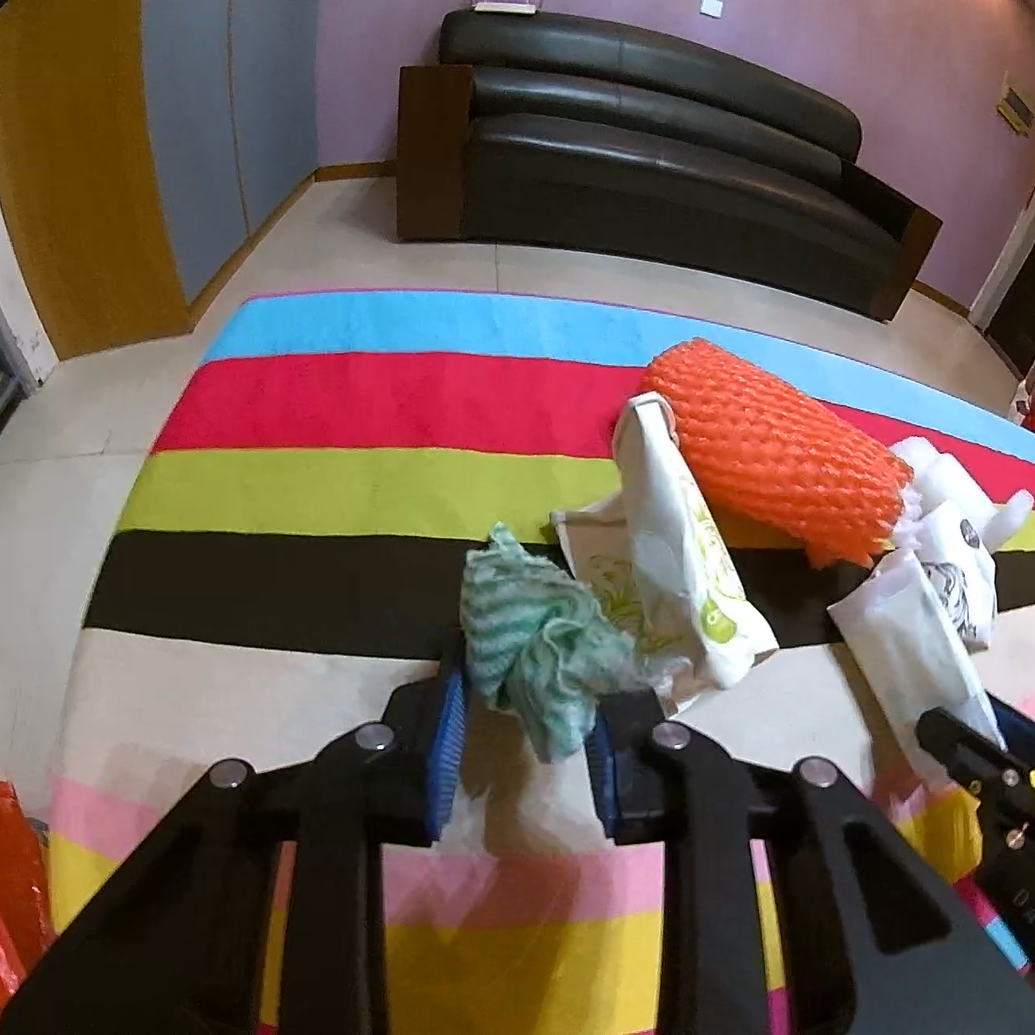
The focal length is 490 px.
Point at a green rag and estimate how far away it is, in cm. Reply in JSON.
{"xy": [545, 648], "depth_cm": 10.1}
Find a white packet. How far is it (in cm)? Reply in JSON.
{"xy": [646, 548], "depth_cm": 12.6}
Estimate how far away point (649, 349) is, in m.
0.25
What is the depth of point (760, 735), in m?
0.14
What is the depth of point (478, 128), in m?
0.96
